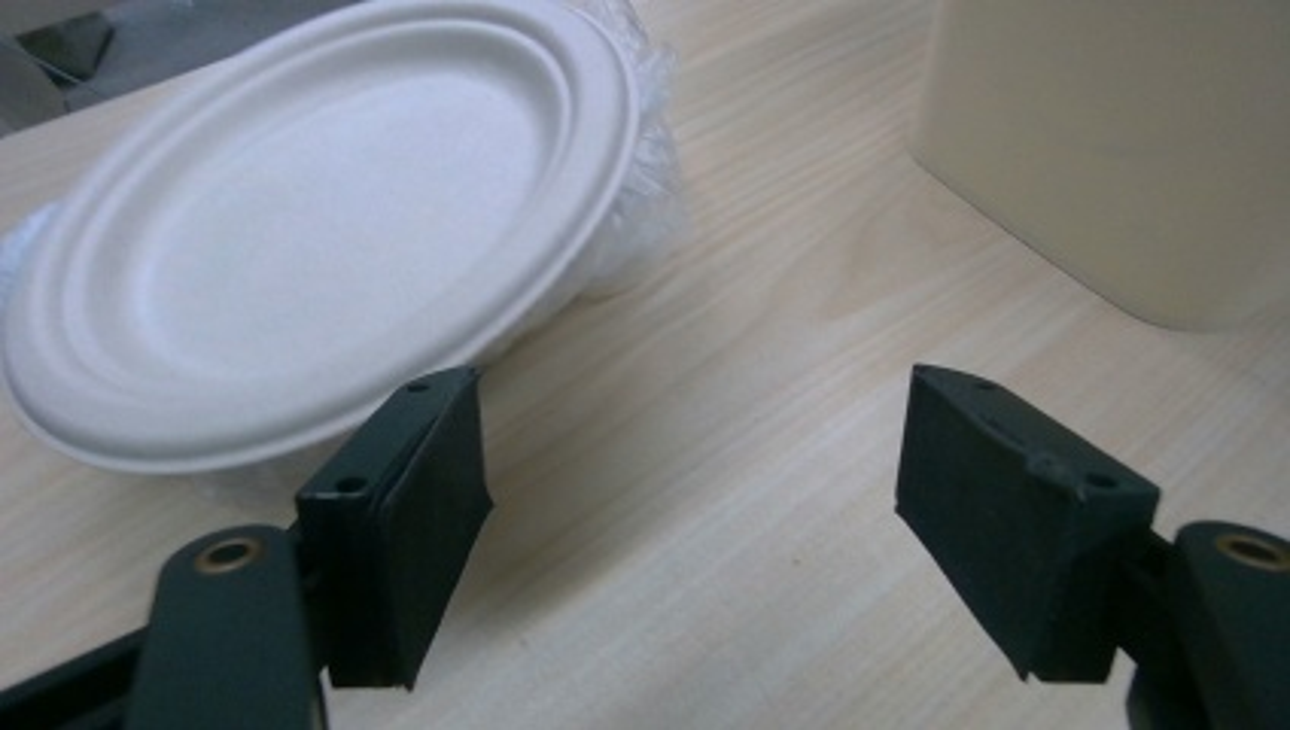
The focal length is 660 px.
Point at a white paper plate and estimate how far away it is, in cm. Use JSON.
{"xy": [293, 223], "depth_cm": 18.7}
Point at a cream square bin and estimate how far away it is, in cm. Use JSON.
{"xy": [1102, 123], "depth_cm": 19.9}
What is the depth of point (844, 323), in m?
0.231
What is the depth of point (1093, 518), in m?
0.067
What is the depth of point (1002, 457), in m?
0.078
